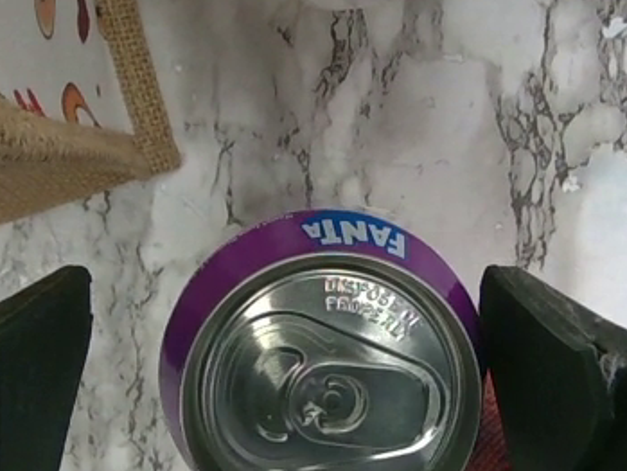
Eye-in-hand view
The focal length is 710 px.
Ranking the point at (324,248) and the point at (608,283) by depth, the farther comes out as the point at (608,283).
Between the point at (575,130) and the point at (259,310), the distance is 15.9 cm.
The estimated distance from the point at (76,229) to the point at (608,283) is 18.2 cm.
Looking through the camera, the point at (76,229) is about 23.3 cm away.
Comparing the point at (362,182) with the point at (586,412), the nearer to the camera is the point at (586,412).
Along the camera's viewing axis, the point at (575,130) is 23.9 cm out.
